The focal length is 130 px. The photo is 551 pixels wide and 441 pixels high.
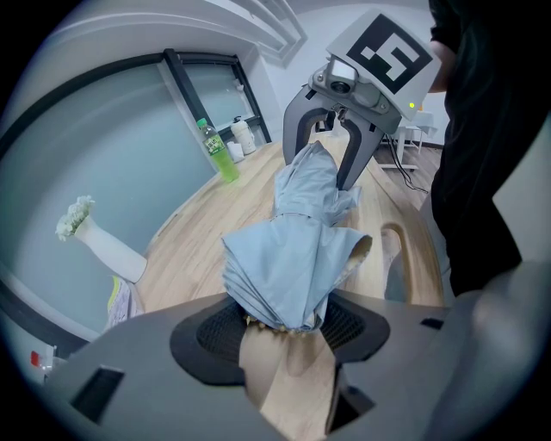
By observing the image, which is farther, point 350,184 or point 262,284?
point 350,184

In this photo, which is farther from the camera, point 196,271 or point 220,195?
point 220,195

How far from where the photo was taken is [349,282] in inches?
5.31

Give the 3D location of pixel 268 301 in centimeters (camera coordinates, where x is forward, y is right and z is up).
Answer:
(7.8, -0.6, -5.2)

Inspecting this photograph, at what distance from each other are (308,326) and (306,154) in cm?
17.7

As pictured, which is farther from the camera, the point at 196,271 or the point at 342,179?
the point at 196,271

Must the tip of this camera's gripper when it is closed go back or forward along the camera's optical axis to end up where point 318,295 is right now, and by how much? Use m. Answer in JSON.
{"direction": "back", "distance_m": 0.029}

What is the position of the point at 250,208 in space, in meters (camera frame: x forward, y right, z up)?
(0.308, -0.063, 0.034)

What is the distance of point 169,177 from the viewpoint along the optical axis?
730 millimetres

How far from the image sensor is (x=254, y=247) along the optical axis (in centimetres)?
9.8

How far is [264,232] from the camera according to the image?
10.5 cm

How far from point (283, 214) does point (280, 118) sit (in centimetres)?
179.3

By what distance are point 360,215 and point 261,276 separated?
0.611 ft

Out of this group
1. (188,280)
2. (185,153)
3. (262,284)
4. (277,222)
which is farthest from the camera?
(185,153)

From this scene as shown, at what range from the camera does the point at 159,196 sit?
27.03 inches

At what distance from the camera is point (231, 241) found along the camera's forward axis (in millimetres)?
105

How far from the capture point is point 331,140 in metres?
0.464

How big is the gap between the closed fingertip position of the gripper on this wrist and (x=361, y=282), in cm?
9.3

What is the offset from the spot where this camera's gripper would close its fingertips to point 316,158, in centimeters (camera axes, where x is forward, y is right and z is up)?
(4.3, 4.2, 13.7)

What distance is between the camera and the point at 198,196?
521mm

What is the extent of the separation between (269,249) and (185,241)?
0.331 m

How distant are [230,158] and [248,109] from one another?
141.9 cm

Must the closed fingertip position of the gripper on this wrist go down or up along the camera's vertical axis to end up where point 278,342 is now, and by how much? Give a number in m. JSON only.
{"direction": "down", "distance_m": 0.078}

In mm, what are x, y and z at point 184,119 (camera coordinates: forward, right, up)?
(724, -723, 811)

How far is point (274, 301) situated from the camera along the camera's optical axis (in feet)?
0.259

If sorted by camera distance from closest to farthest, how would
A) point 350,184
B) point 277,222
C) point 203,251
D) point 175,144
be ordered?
1. point 277,222
2. point 350,184
3. point 203,251
4. point 175,144

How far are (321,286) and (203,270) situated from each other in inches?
8.97
